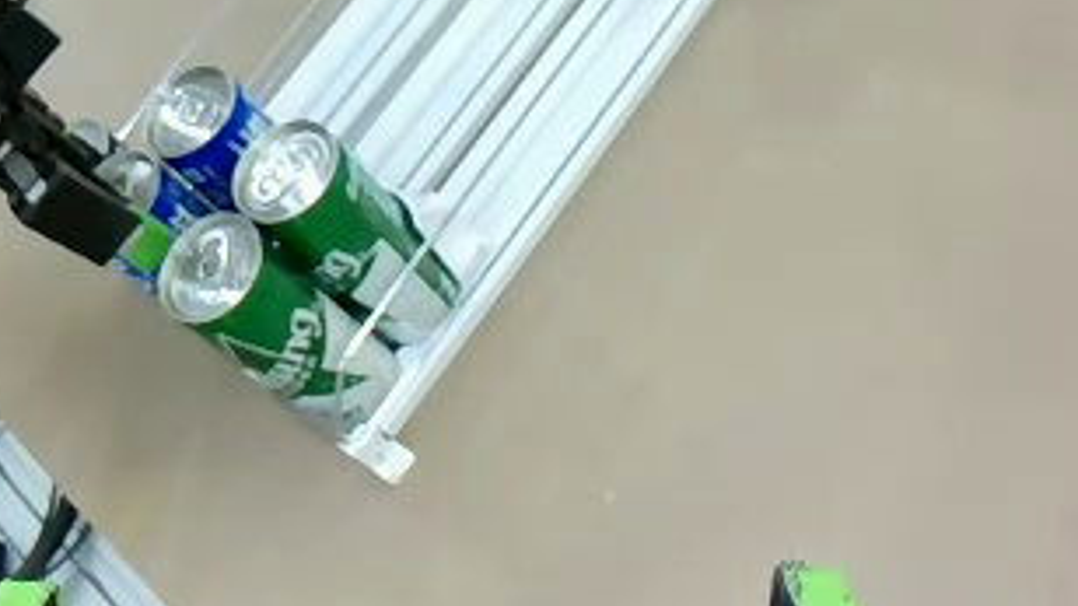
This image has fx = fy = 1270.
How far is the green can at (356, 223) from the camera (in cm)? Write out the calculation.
Physical span: about 5.0 cm
Edge pixels: (310, 273), (387, 191)
Span in the image = sqrt((387 - 310)^2 + (273 - 191)^2) = 112 px
Depth = focal length * physical span / span in the image = 1270 * 5.0 / 112 = 56.7 cm
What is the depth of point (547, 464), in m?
0.580
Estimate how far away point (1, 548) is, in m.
0.876
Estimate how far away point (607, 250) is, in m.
0.623
